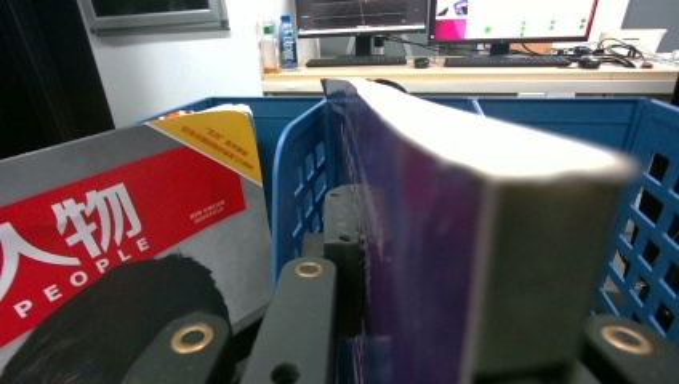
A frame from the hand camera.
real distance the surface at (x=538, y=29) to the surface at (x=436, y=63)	1.4 feet
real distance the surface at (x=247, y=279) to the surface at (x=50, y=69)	4.8 feet
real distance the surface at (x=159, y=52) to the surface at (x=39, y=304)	5.0 feet
